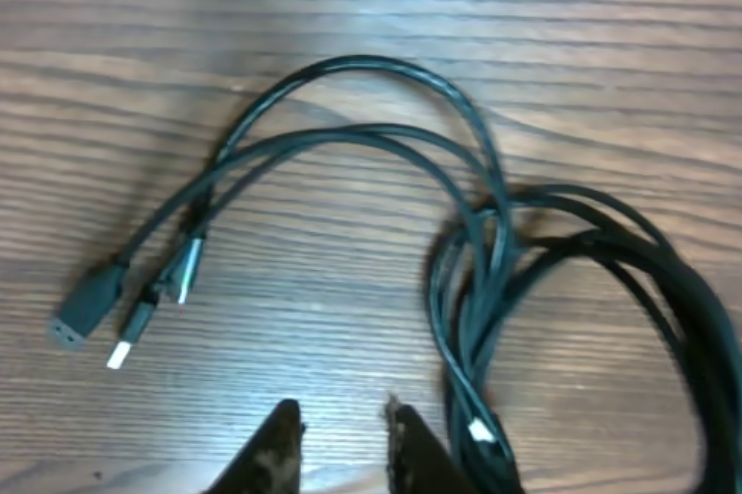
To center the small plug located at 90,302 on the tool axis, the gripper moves 3.7 in left and 0.9 in down.
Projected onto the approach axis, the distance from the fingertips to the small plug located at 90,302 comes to 3.2 in.
